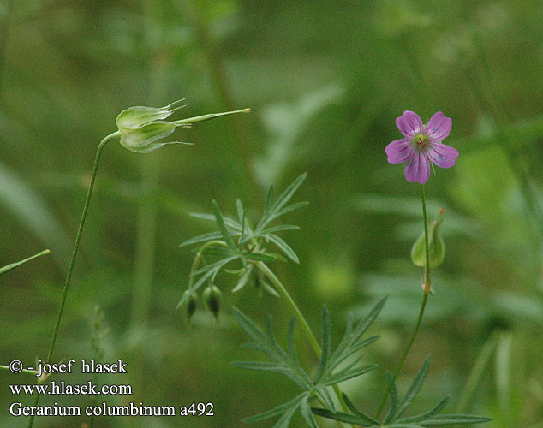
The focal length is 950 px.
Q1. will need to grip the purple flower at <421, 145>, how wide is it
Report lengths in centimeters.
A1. My estimate is 1.7 cm.

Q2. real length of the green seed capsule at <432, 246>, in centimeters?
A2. 1.5 cm.

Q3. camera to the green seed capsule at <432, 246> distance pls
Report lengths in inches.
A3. I'd estimate 8.8 in.

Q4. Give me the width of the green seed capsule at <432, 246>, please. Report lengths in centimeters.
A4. Something like 0.7 cm.

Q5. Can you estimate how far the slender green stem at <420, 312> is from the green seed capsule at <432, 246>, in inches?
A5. That's roughly 0.9 in.

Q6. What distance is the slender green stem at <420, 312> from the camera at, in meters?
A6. Maybe 0.206 m.

